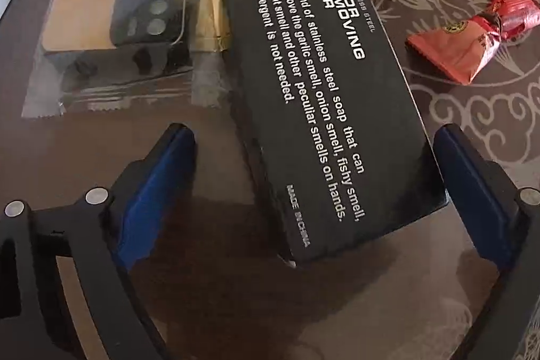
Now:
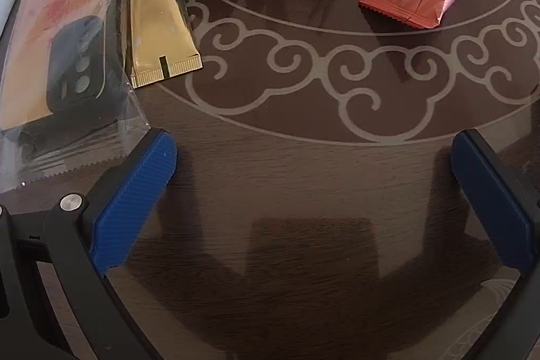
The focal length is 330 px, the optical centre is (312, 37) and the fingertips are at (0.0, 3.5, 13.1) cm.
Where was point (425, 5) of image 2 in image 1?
[463, 63]
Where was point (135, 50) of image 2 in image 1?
[207, 14]
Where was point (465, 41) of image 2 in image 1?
[479, 101]
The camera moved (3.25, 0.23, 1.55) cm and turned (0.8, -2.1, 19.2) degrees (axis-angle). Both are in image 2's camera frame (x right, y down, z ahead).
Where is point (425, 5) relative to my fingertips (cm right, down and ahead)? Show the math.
Same point in image 1: (463, 63)
Lens distortion: too large to triangulate
Estimated depth ≈ 13.8 cm
Right of the camera ≈ 4.9 cm
Down from the camera ≈ -1.4 cm
From the fingertips = (right, down, depth) - fingertips = (4.9, -1.4, 13.8) - (0.0, 3.5, 13.1) = (4.9, -4.9, 0.7) cm
Between the fingers? no
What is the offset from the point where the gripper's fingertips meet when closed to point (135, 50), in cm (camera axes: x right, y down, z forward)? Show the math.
Same point in image 1: (207, 14)
Lens distortion: too large to triangulate
Estimated depth ≈ 13.8 cm
Right of the camera ≈ -8.3 cm
Down from the camera ≈ 0.6 cm
From the fingertips = (right, down, depth) - fingertips = (-8.3, 0.6, 13.8) - (0.0, 3.5, 13.1) = (-8.3, -2.9, 0.7) cm
Between the fingers? no
